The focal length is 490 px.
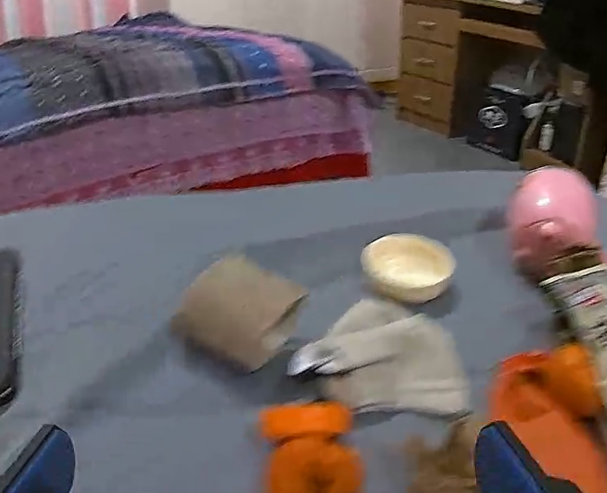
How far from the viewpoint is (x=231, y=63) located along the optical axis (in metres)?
1.136

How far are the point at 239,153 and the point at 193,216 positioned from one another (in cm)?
81.2

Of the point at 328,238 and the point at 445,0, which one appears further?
the point at 445,0

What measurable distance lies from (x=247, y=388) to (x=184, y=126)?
0.935m

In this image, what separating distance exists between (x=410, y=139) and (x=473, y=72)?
491 millimetres

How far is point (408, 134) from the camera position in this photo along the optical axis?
7.812ft

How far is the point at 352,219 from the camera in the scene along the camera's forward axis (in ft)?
1.345

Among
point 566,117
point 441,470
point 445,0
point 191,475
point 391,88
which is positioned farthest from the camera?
point 391,88

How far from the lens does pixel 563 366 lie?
23.7 cm

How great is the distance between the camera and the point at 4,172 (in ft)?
2.916

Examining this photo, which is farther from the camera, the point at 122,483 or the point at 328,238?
the point at 328,238

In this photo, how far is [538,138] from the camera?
201.8 centimetres

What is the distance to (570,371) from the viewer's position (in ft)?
0.763

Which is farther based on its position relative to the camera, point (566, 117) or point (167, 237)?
point (566, 117)

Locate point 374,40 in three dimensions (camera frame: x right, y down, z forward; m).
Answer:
(0.465, -1.327, 2.957)

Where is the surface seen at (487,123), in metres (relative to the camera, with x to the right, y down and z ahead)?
(0.886, -0.602, 2.210)

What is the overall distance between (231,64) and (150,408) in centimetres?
104.7

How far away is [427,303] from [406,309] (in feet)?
0.057

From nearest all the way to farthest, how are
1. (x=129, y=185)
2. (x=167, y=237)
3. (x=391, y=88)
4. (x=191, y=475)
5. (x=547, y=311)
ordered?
(x=191, y=475), (x=547, y=311), (x=167, y=237), (x=129, y=185), (x=391, y=88)

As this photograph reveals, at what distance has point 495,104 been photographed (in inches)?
84.84

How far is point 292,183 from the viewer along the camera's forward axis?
1316mm

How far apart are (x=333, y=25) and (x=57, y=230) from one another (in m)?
2.746

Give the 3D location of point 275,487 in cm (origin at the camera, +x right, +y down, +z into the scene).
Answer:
(-1.1, 10.0, 18.7)
